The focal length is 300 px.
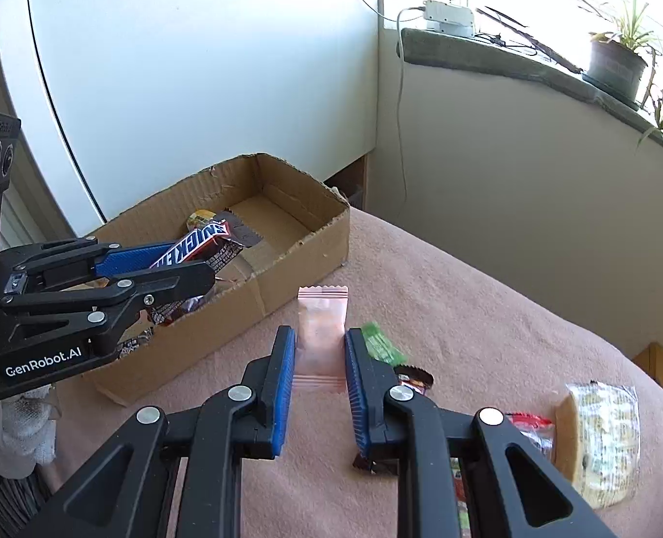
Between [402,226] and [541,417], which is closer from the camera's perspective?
[541,417]

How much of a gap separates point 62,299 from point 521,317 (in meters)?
0.328

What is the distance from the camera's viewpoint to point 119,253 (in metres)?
0.137

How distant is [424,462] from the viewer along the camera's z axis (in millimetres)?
55

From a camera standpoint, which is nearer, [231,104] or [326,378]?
[326,378]

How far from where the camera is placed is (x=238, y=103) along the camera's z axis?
0.364 metres

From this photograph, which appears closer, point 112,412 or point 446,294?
point 112,412

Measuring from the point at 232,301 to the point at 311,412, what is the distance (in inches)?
3.83

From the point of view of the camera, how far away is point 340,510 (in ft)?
0.485

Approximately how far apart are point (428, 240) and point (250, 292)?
644mm

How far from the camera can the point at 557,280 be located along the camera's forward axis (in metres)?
0.560

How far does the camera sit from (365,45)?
1.629 feet

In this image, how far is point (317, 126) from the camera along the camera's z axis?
1.713ft

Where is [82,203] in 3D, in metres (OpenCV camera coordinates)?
(-0.278, -0.072, 0.244)

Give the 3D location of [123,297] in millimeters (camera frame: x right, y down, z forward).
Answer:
(-85, 12, 102)

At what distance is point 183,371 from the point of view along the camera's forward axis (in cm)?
20.9

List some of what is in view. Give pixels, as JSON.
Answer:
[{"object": "white glove", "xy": [20, 432]}]

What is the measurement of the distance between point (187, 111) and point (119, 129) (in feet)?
0.306
